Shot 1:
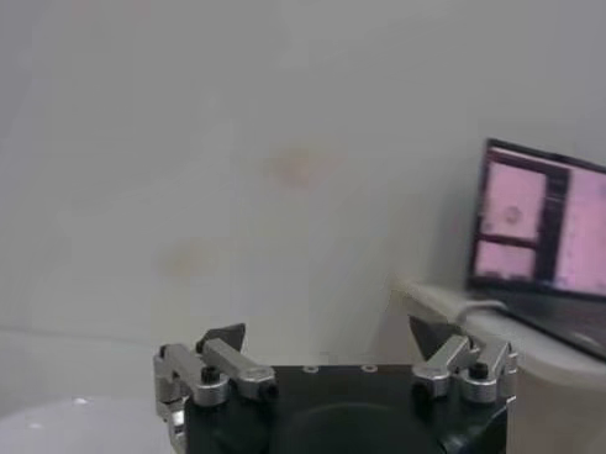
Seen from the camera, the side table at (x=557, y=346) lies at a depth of 45 centimeters.
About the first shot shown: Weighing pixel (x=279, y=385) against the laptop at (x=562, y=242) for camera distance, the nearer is pixel (x=279, y=385).
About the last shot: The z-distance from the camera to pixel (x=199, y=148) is 64 centimeters.
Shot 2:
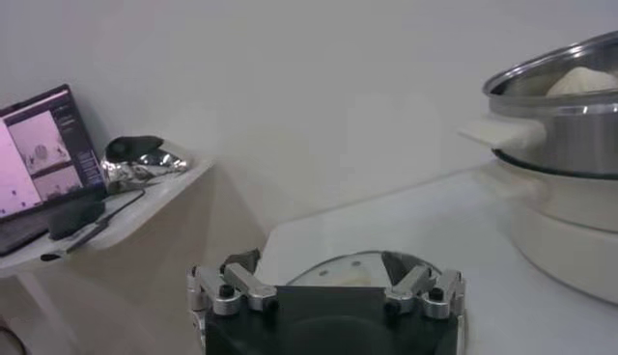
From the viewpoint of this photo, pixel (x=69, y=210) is 51 centimeters away.
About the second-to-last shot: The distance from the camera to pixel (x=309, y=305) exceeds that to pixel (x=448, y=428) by 57 centimeters.
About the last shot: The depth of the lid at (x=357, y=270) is 49 centimeters.
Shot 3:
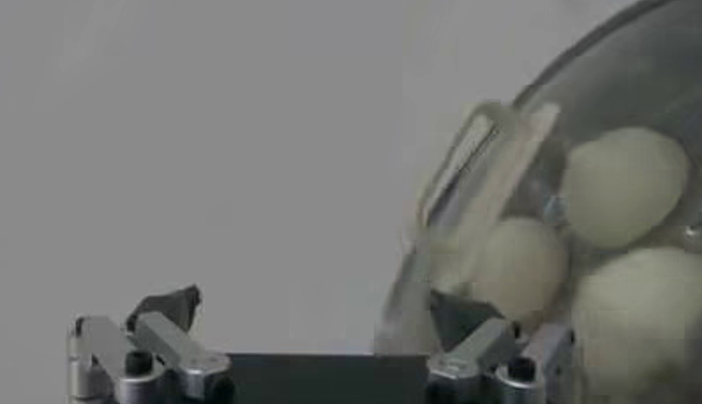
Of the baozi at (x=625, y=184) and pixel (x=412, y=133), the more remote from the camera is pixel (x=412, y=133).
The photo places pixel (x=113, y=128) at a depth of 59 centimeters.
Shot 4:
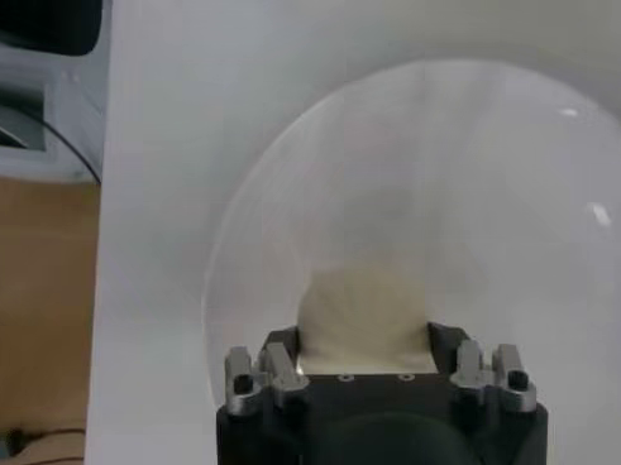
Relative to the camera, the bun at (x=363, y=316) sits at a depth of 23 centimeters.
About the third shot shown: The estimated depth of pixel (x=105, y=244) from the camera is 59 centimeters.
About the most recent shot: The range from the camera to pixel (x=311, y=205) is 26 centimeters.
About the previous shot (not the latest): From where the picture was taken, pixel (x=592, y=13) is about 73 centimeters away.
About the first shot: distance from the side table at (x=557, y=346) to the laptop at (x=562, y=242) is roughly 32 centimeters
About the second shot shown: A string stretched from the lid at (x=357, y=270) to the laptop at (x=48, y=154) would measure 74 centimeters.
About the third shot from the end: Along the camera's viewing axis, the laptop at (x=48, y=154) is 72 centimeters out.
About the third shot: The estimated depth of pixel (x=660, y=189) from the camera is 37 centimeters.
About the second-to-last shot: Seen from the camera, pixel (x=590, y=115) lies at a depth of 42 centimeters.
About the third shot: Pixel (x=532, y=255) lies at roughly 40 centimeters from the camera.
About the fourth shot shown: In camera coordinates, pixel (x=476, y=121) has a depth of 25 centimeters.
